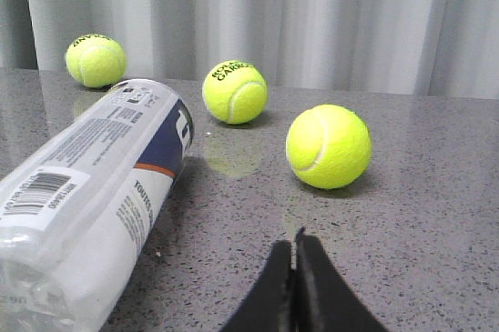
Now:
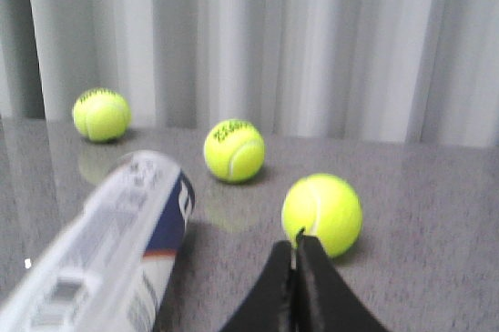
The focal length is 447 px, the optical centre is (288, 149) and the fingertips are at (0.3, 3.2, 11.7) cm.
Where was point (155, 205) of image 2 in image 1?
[150, 121]
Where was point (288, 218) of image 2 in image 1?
[292, 149]
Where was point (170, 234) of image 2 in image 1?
[167, 151]
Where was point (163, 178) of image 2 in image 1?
[160, 100]
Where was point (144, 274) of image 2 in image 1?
[137, 180]
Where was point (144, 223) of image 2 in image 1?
[137, 135]
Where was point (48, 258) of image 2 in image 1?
[32, 159]
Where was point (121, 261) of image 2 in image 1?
[111, 163]
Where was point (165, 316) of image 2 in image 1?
[160, 238]
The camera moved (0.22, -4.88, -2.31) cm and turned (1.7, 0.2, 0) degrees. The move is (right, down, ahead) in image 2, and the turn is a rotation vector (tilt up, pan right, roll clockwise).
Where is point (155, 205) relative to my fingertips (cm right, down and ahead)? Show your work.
In image 1: (150, 121)
Lens distortion: small
With the camera's turn undone = (150, 121) rotated by (-1.7, -0.2, 0) degrees = (148, 134)
Shift in y = 134 − 205 = -71 px
Pixels from centre = 134 − 149 = -15 px
Depth = (focal length × move down − pixels from centre × move ahead) / shift = (447 × (-4.88) − (-15) × (-2.31)) / (-71) = (-2181.36 − 34.65) / (-71) = -2216.01 / (-71) = 31.2 cm
Right of the camera = (x − centre x) × depth / focal length = (155 − 288) × 31.2 / 447 = -9.3 cm
Down from the camera = (y − centre y) × depth / focal length = (205 − 149) × 31.2 / 447 = 3.9 cm
Offset = (right, down, depth) − fingertips = (-9.3, 3.9, 31.2) − (0.3, 3.2, 11.7) = (-9.6, 0.7, 19.5) cm
Between the fingers? no
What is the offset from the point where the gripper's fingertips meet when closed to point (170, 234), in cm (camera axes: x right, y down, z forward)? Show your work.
In image 1: (167, 151)
Lens distortion: small
With the camera's turn undone = (167, 151) rotated by (-1.7, -0.2, 0) degrees = (165, 164)
Shift in y = 164 − 234 = -70 px
Pixels from centre = 164 − 149 = 15 px
Depth = (focal length × move down − pixels from centre × move ahead) / shift = (447 × (-4.88) − 15 × (-2.31)) / (-70) = (-2181.36 − (-34.65)) / (-70) = -2146.71 / (-70) = 30.7 cm
Right of the camera = (x − centre x) × depth / focal length = (170 − 288) × 30.7 / 447 = -8.1 cm
Down from the camera = (y − centre y) × depth / focal length = (234 − 149) × 30.7 / 447 = 5.8 cm
Offset = (right, down, depth) − fingertips = (-8.1, 5.8, 30.7) − (0.3, 3.2, 11.7) = (-8.4, 2.6, 19.0) cm
Between the fingers? no
